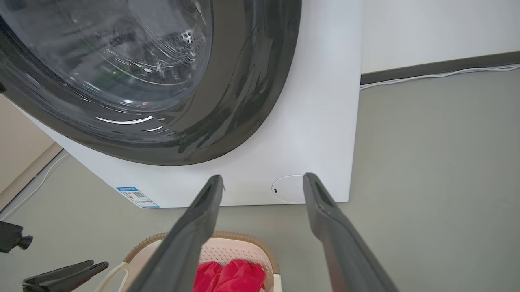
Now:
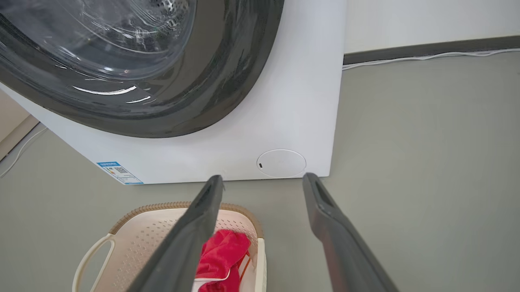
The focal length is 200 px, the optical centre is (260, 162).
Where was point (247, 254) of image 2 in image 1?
[262, 288]
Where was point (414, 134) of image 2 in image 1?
[440, 154]
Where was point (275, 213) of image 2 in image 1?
[293, 242]
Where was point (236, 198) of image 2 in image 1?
[251, 228]
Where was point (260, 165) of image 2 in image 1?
[275, 191]
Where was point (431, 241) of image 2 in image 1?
[469, 276]
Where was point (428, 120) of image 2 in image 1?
[453, 139]
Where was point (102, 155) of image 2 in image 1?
[120, 182]
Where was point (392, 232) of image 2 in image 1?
[424, 265]
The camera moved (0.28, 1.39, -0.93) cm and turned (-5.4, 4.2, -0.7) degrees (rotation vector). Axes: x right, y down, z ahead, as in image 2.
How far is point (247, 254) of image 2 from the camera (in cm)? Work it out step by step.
In image 1: (262, 288)
Lens distortion: small
With the camera's turn undone = (262, 288) rotated by (5.4, -4.2, 0.7) degrees = (246, 263)
Parallax in y = 263 - 254 = 9 px, too small to triangulate
Estimated depth ≈ 41.4 cm
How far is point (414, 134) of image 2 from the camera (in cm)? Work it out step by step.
In image 1: (440, 154)
Lens distortion: small
With the camera's turn undone = (440, 154) rotated by (5.4, -4.2, 0.7) degrees = (416, 138)
Parallax in y = 138 - 134 = 4 px, too small to triangulate
Estimated depth ≈ 53.7 cm
